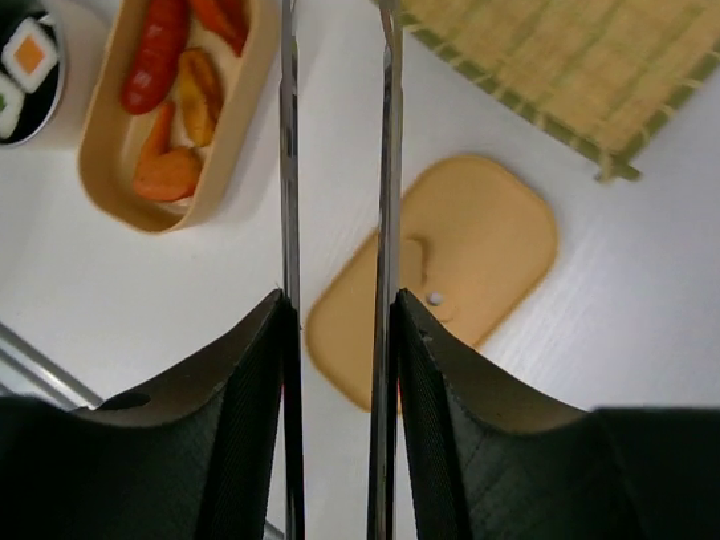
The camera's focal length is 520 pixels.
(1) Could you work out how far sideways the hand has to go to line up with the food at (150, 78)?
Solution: left 14 cm
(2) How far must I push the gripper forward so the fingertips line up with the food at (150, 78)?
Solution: 23 cm
